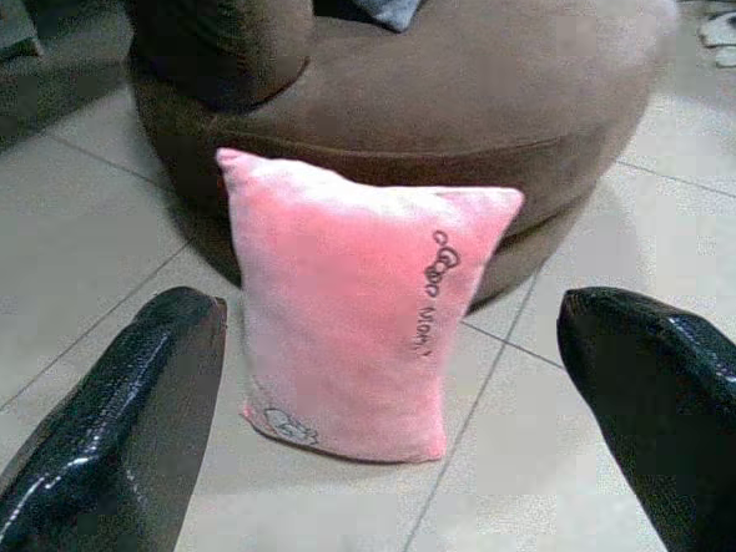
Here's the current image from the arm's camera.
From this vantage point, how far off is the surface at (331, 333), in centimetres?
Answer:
Its depth is about 49.3 centimetres.
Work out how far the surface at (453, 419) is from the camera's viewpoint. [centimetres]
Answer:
Around 68.7 centimetres.
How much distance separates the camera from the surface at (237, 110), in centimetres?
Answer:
Its depth is about 55.0 centimetres.
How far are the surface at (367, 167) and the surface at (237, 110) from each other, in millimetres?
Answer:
That's roughly 161 millimetres.
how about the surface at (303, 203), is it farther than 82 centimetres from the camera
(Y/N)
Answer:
N
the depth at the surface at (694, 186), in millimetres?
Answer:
Estimated at 1031 millimetres.
